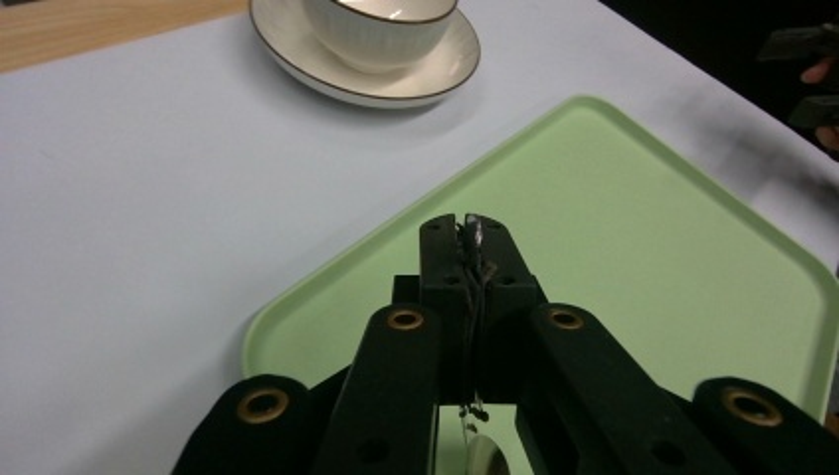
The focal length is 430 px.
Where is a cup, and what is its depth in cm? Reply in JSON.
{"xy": [380, 34], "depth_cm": 28.1}
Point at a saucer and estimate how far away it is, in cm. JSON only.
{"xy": [289, 38], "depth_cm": 33.3}
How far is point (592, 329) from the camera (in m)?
0.072
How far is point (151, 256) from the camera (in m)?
0.225
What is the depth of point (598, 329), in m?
0.072
